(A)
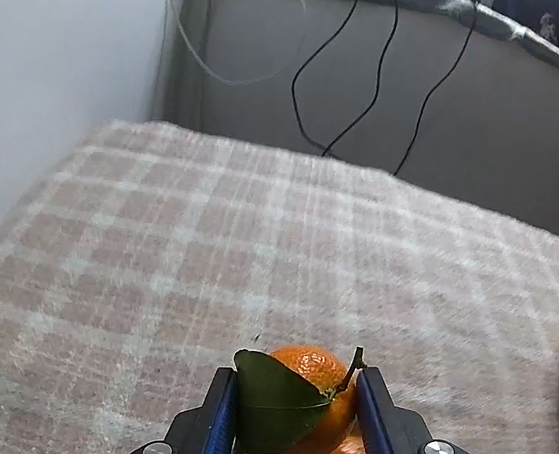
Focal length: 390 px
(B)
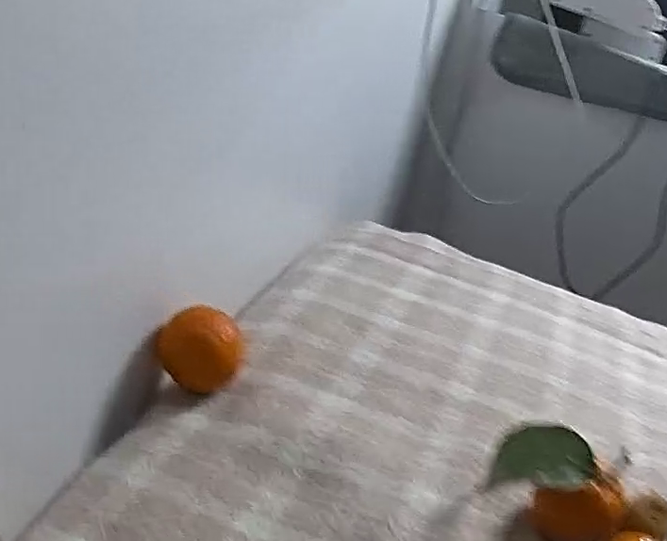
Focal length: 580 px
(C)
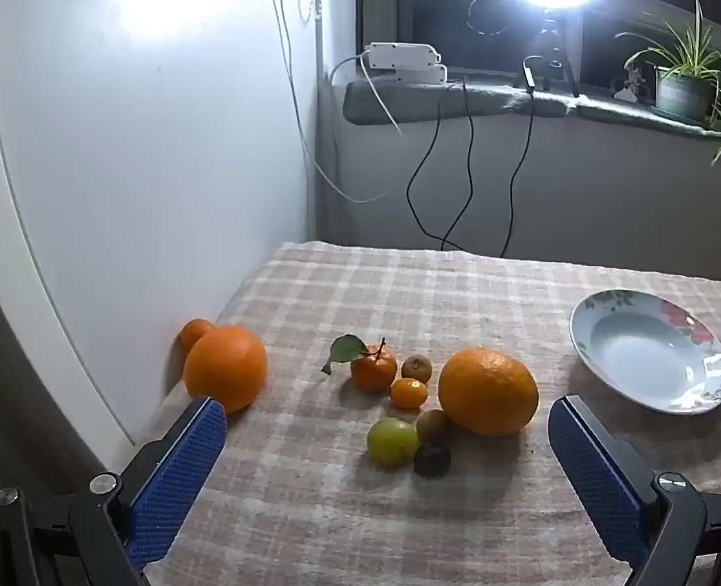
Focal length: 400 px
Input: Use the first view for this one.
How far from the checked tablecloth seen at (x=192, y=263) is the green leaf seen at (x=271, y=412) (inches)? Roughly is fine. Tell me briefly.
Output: Straight line: 5in.
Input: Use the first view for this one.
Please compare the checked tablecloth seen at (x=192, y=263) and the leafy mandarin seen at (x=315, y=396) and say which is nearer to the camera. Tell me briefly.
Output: The leafy mandarin.
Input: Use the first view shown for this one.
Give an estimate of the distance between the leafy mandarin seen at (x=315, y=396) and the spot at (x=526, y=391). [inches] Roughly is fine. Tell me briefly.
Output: Estimated: 6in.
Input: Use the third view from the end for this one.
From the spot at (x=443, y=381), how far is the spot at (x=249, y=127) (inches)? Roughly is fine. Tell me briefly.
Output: Around 19in, point to point.
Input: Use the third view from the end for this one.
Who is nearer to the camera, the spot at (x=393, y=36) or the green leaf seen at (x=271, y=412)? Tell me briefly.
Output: the green leaf seen at (x=271, y=412)
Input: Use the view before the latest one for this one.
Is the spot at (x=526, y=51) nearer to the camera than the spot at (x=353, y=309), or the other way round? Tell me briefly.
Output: The spot at (x=353, y=309) is closest.
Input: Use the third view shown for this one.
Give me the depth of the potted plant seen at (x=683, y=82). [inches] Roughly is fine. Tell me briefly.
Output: Roughly 21in from the viewpoint.
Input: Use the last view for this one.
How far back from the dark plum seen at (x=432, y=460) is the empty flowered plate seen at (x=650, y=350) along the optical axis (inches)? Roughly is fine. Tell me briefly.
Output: Looks like 3in.
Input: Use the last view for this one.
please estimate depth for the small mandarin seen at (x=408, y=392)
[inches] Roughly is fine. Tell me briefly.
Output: Roughly 12in.
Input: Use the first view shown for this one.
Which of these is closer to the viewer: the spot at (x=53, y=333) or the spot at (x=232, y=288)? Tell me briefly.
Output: Going with the spot at (x=53, y=333).
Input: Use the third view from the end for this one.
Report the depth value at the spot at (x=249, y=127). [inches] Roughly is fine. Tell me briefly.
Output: That's 23in.
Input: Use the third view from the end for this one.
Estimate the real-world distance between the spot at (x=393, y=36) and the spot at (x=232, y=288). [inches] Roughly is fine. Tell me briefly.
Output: Close to 18in.
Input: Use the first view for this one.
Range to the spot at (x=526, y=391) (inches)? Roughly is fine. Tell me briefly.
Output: Estimated at 7in.
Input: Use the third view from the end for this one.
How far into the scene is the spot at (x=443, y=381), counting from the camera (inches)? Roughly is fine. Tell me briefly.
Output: It's roughly 7in from the lens.
